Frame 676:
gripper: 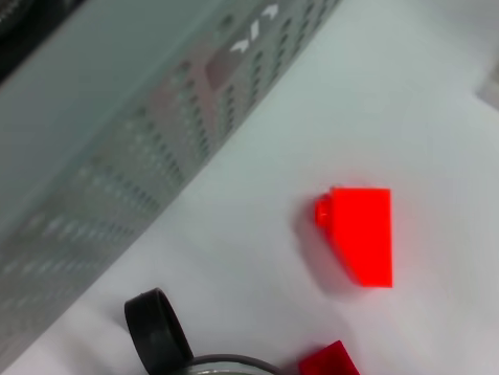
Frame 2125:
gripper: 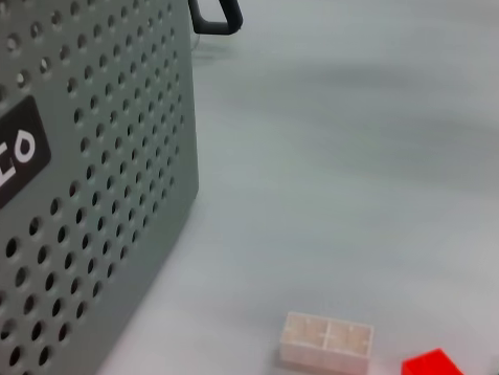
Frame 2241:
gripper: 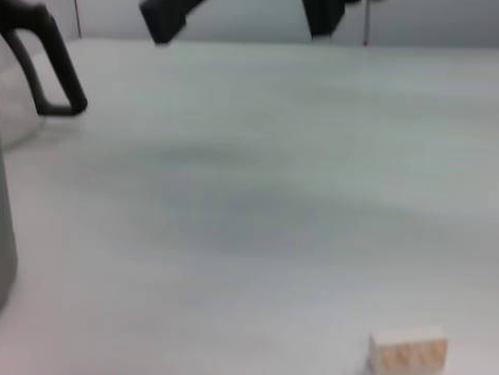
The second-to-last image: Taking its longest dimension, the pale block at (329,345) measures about 32 mm.
